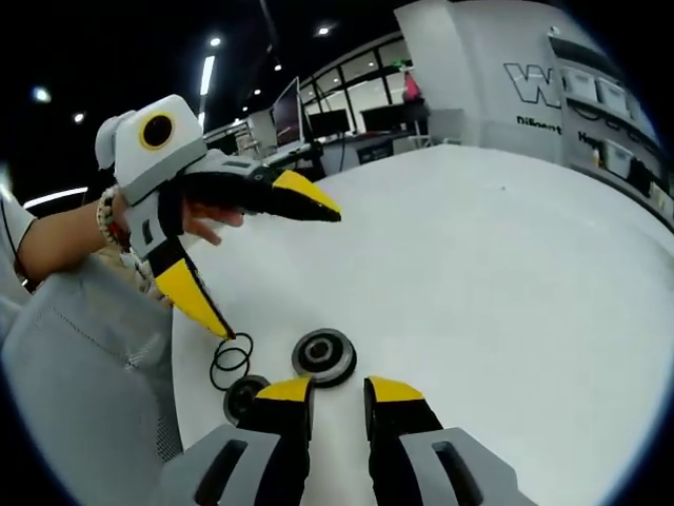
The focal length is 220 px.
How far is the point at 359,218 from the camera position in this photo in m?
0.34

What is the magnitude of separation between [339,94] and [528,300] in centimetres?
467.4

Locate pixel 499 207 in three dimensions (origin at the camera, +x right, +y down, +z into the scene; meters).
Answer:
(0.257, -0.097, 0.282)

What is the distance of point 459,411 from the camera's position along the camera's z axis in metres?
0.10

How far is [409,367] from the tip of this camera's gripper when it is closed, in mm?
44

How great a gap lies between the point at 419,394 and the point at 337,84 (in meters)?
4.77

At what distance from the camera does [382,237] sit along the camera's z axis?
0.28m

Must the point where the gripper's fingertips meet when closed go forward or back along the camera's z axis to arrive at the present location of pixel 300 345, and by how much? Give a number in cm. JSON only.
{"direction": "forward", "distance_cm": 2.3}

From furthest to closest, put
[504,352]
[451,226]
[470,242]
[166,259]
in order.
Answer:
1. [451,226]
2. [470,242]
3. [504,352]
4. [166,259]

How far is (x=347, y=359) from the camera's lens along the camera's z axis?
0.434 ft

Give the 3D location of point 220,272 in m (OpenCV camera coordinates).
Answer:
(-0.183, 0.008, 0.308)

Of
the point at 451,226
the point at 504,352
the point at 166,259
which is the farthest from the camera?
the point at 451,226

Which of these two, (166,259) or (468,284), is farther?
(468,284)

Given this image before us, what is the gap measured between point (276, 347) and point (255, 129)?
220.81 inches

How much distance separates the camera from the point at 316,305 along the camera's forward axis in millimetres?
206

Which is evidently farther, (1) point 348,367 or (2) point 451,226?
(2) point 451,226

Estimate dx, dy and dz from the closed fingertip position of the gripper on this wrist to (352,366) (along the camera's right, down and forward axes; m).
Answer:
(0.004, 0.002, 0.008)

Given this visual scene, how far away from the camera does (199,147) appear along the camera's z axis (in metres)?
0.12

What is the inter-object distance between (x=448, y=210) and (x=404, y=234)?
10.0 centimetres

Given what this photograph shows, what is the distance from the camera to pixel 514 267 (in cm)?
17.8

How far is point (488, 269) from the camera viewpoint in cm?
18.7

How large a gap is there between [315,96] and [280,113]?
4241 mm

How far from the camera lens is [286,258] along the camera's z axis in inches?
11.41

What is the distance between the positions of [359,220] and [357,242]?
0.07 m

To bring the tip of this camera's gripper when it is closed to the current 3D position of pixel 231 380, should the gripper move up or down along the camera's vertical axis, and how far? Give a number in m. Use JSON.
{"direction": "down", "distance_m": 0.031}

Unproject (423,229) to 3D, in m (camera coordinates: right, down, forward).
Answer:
(0.109, -0.050, 0.273)

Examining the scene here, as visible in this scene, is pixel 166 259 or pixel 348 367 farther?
pixel 348 367
